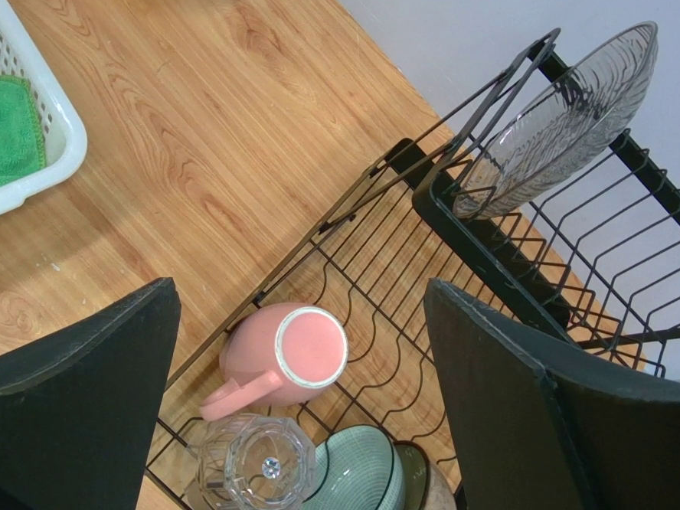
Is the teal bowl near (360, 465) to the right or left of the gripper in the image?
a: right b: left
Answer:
a
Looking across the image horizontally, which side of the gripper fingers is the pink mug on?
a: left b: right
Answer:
a
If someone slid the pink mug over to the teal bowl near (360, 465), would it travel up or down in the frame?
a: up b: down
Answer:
b
